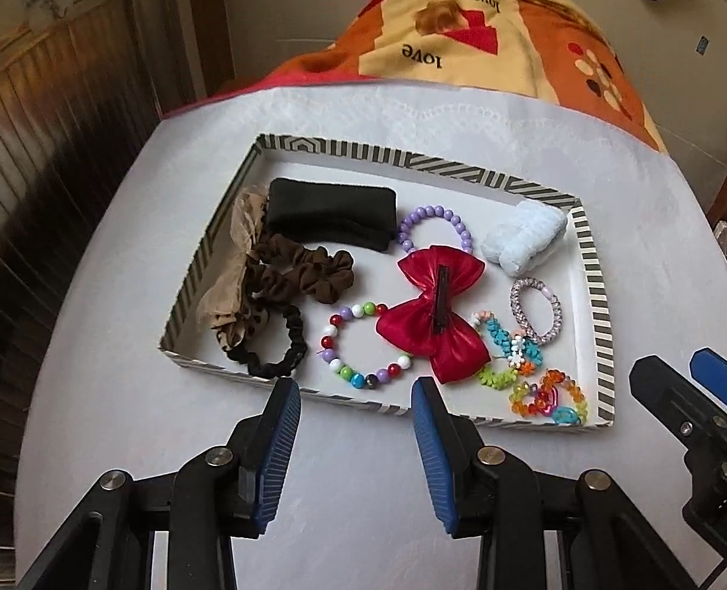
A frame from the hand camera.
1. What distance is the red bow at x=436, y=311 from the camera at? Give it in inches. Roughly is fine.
~10 in
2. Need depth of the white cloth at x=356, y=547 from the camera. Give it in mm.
~194 mm
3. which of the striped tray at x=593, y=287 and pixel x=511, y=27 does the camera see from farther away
Pixel x=511, y=27
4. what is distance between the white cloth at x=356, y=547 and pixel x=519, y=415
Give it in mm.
~149 mm
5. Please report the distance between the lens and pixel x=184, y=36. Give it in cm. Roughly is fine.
~48 cm
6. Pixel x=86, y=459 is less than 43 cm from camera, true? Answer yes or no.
Yes
